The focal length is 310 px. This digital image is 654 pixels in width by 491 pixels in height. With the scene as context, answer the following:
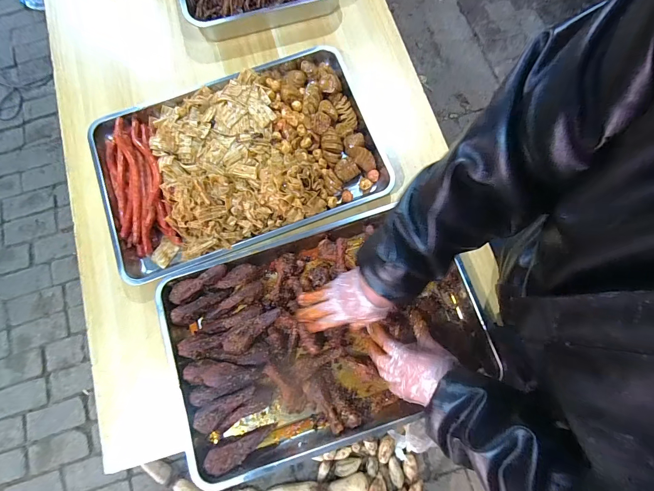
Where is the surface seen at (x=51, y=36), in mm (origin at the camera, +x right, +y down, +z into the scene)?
(-720, -547, 825)

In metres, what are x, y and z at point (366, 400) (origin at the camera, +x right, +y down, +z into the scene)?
(0.077, 0.299, 0.607)

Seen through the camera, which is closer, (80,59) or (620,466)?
(620,466)

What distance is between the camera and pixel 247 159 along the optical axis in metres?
0.68

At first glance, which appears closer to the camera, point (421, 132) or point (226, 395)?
point (226, 395)

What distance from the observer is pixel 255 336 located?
58.6 centimetres

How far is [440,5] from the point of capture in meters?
1.69

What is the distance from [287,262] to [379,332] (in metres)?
0.23

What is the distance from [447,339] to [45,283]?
5.570 ft

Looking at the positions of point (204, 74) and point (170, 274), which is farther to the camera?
point (204, 74)

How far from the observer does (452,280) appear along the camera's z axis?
0.64 m

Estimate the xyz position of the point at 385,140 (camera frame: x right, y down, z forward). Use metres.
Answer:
(0.133, -0.237, 0.712)

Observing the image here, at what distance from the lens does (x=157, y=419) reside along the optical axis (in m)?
0.61

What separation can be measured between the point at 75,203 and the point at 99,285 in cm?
20.9

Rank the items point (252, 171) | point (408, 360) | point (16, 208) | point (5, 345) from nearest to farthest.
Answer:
point (408, 360) < point (252, 171) < point (5, 345) < point (16, 208)

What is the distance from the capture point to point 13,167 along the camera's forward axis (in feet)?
5.12

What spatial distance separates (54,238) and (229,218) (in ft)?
4.47

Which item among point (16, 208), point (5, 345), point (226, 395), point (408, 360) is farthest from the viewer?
point (16, 208)

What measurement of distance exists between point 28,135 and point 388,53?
188.7 cm

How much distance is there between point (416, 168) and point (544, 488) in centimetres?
56.8

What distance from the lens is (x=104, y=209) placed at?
0.68 meters

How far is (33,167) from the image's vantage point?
5.178 ft

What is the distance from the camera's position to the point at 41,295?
4.595 feet
